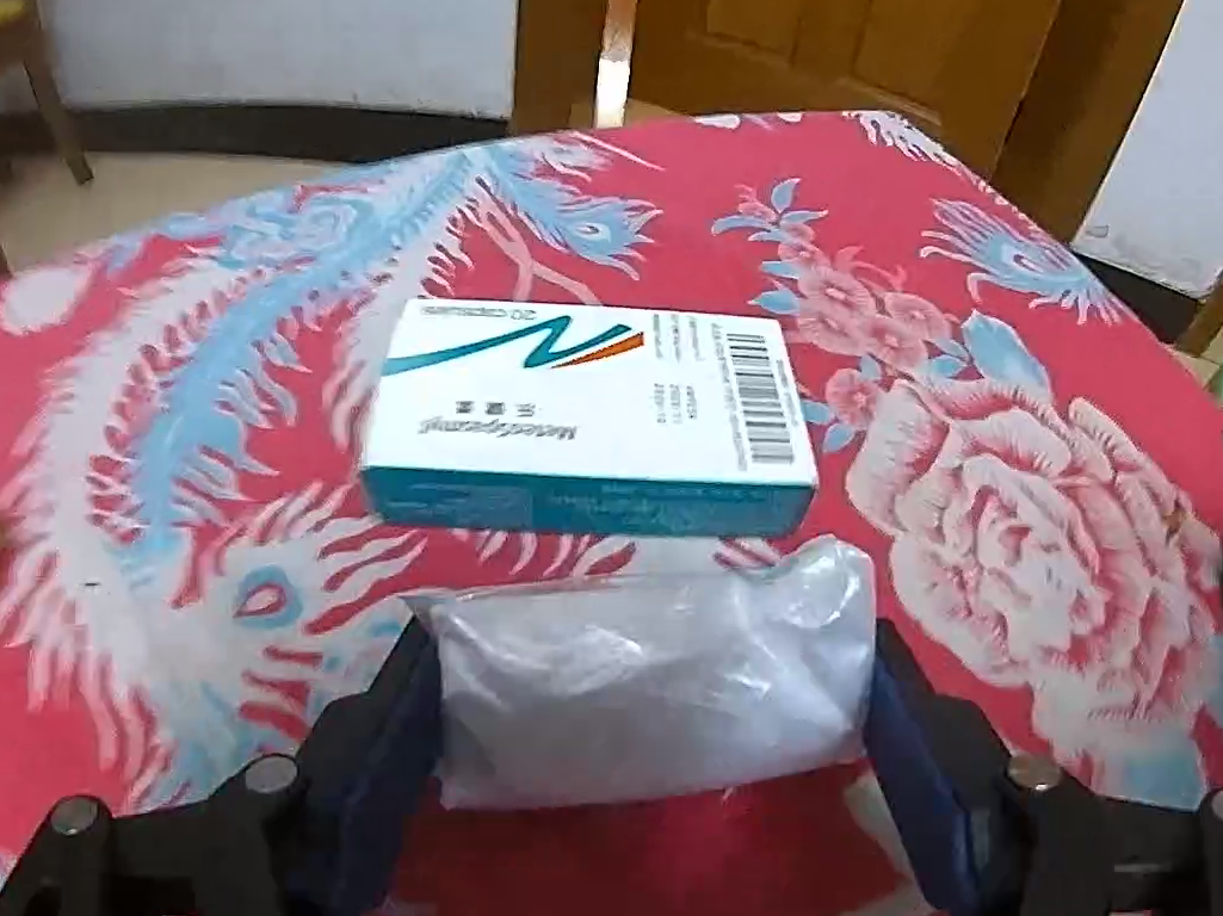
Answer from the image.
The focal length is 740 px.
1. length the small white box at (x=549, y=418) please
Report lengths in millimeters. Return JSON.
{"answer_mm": 88}
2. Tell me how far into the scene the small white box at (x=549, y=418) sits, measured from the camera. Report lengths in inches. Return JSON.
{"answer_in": 5.6}
